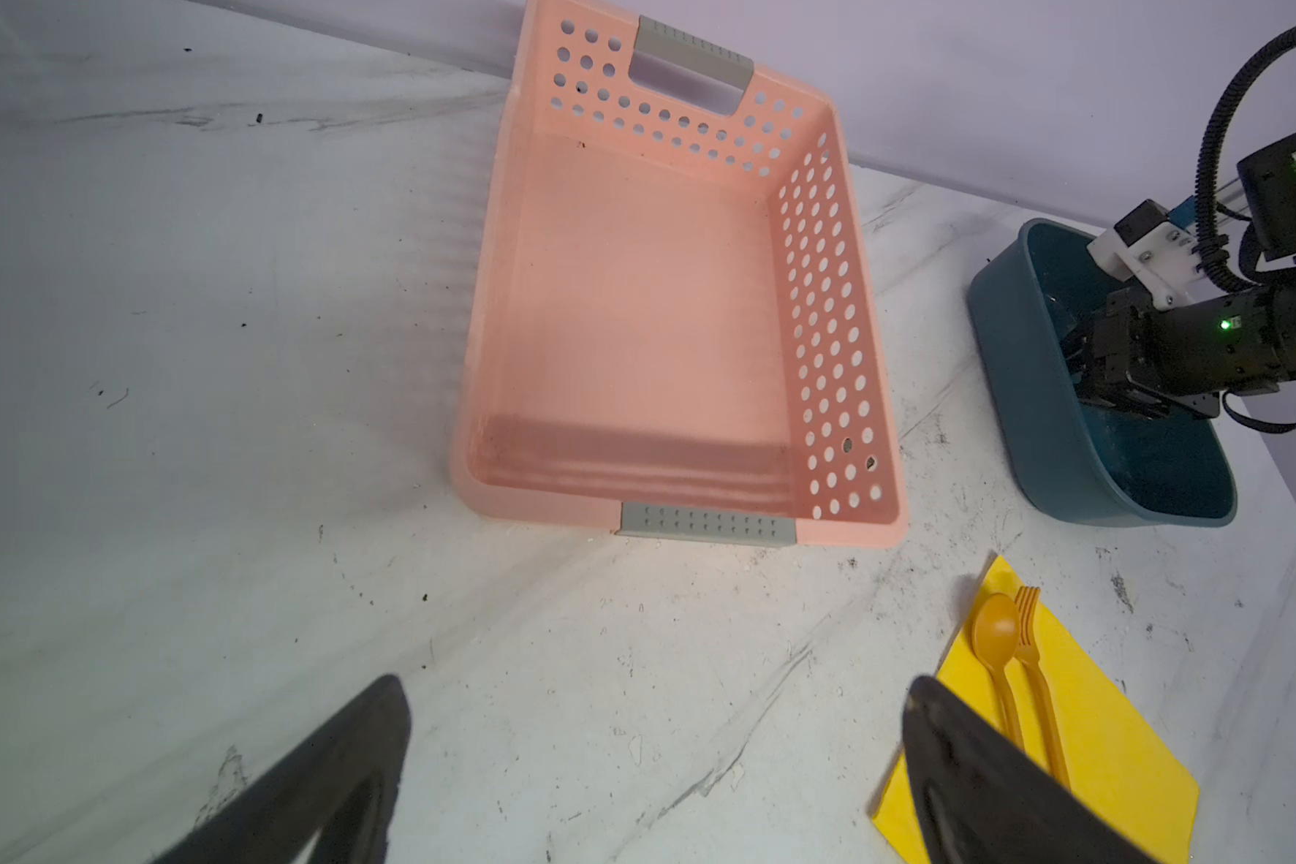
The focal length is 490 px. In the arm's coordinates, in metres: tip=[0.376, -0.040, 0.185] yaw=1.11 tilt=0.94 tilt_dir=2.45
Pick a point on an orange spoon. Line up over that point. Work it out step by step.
Orange spoon: at (998, 639)
Spot straight below the gripper: (552, 690)
Error right in the picture ≈ 0.285 m
Error up in the picture ≈ 0.022 m
Picture right, in the arm's axes = (cos(yaw), sin(yaw)) = (cos(1.11), sin(1.11)) = (0.445, 0.896)
Picture up, in the arm's axes = (-sin(yaw), cos(yaw)) = (-0.896, 0.445)
Move = error right · picture right + error up · picture up = 0.285 · (0.445, 0.896) + 0.022 · (-0.896, 0.445) = (0.107, 0.265) m
Target = tip + move = (0.376, -0.040) + (0.107, 0.265) = (0.483, 0.225) m
Distance to move = √(0.107² + 0.265²) = 0.286 m
Lined up to begin with (within 0.02 m)? 0.286 ≥ 0.02, so no
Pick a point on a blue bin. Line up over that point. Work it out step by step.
Blue bin: at (1096, 487)
Spot straight below the gripper: (552, 690)
Error right in the picture ≈ 0.354 m
Error up in the picture ≈ 0.110 m
Picture right, in the arm's axes = (cos(yaw), sin(yaw)) = (cos(1.11), sin(1.11)) = (0.445, 0.896)
Picture up, in the arm's axes = (-sin(yaw), cos(yaw)) = (-0.896, 0.445)
Move = error right · picture right + error up · picture up = 0.354 · (0.445, 0.896) + 0.110 · (-0.896, 0.445) = (0.059, 0.366) m
Target = tip + move = (0.376, -0.040) + (0.059, 0.366) = (0.435, 0.326) m
Distance to move = √(0.059² + 0.366²) = 0.371 m
Lined up to begin with (within 0.02 m)? 0.371 ≥ 0.02, so no
